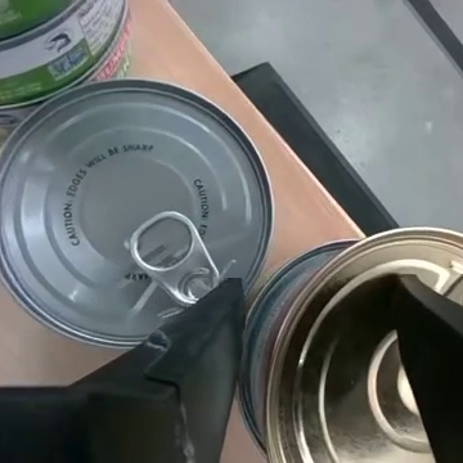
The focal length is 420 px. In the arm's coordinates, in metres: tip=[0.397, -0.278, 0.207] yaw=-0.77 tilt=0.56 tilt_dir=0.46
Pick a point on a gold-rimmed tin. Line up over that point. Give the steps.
Gold-rimmed tin: at (390, 337)
Spot straight below the gripper: (328, 299)
Offset right in the picture ≈ 0.013 m
Offset up in the picture ≈ -0.009 m
Picture right, in the arm's axes = (cos(yaw), sin(yaw)) = (cos(-0.77), sin(-0.77)) = (0.718, -0.696)
Picture up, in the arm's axes = (-sin(yaw), cos(yaw)) = (0.696, 0.718)
Move = offset right × picture right + offset up × picture up = 0.013 × (0.718, -0.696) + (-0.009) × (0.696, 0.718) = (0.003, -0.016) m
Target = tip + move = (0.397, -0.278) + (0.003, -0.016) = (0.400, -0.294) m
Length of the move = √(0.003² + (-0.016)²) = 0.016 m
Lined up to begin with (within 0.02 m)? 0.016 < 0.02, so yes
